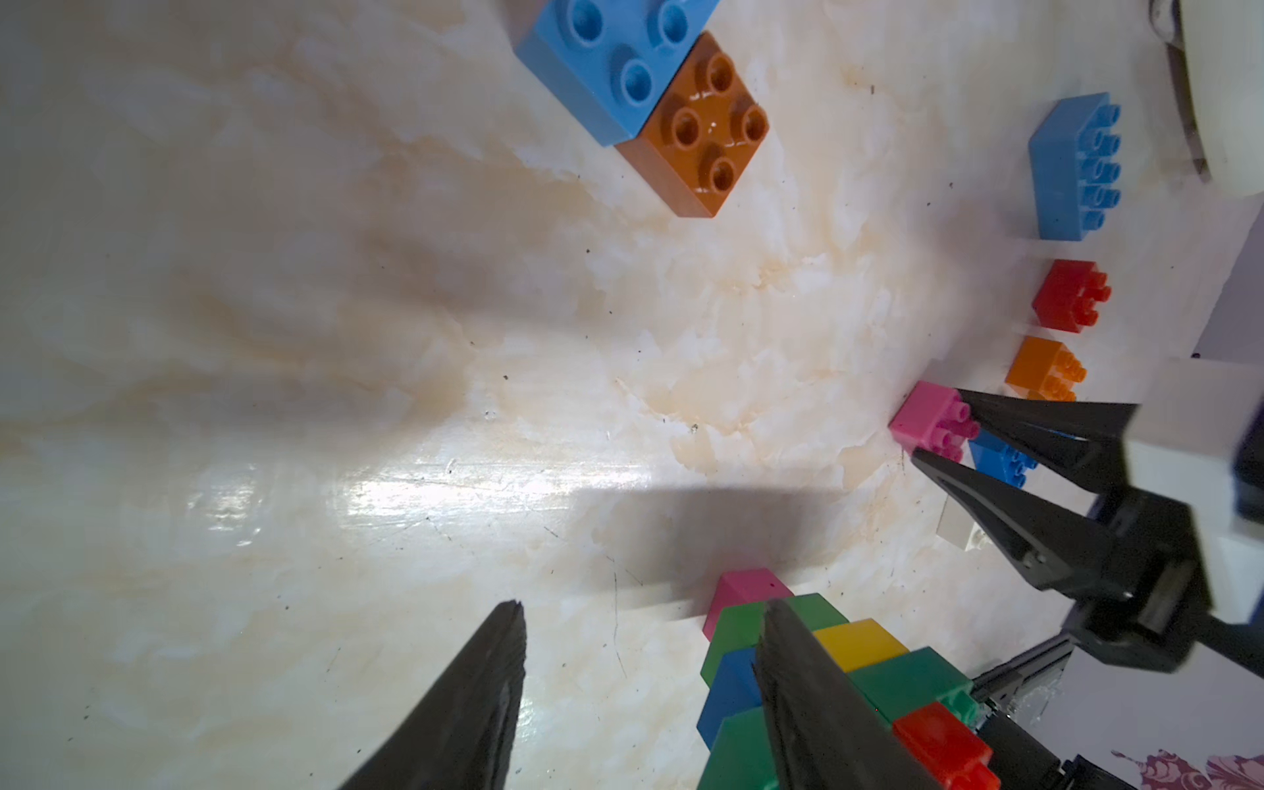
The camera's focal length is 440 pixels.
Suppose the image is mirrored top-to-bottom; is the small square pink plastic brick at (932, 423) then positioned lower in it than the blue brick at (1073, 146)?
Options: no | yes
no
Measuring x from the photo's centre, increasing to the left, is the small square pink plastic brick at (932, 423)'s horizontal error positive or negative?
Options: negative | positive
negative
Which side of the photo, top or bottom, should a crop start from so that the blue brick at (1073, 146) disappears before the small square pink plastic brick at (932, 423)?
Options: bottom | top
top
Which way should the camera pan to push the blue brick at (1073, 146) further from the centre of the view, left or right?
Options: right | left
left
